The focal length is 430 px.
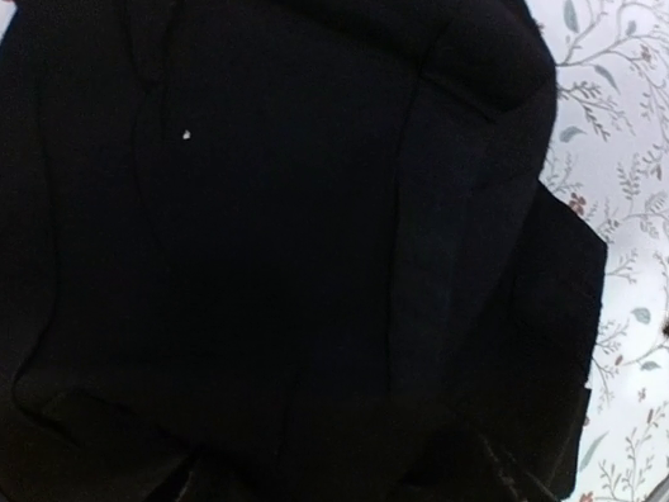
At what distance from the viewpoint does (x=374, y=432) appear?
131mm

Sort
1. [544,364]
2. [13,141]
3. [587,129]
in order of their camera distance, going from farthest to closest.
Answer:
[587,129] > [544,364] > [13,141]

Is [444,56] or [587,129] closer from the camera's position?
[444,56]

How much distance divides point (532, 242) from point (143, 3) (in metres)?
0.173

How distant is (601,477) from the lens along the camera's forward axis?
0.694 feet

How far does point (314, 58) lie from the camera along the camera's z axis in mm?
120

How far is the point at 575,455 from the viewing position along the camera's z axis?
182 millimetres

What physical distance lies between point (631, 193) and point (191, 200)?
0.809ft

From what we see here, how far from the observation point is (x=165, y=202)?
4.60 inches

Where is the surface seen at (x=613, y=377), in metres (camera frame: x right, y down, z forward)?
(0.165, 0.076, 0.213)

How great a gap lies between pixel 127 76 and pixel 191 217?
47 mm

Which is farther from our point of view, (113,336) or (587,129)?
(587,129)

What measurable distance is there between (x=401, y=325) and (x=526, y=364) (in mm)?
68

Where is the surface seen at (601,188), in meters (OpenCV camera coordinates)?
(0.150, -0.035, 0.210)

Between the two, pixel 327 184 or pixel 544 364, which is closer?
pixel 327 184

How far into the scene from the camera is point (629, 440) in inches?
8.68

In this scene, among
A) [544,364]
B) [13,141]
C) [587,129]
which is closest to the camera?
[13,141]

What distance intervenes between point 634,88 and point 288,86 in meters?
0.249

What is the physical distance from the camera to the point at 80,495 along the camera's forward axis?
109 millimetres

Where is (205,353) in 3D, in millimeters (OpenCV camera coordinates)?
(-38, 30, 120)

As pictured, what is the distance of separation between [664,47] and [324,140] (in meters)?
0.326

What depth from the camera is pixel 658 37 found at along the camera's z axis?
0.817 feet

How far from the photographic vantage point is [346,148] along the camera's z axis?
12.7 cm
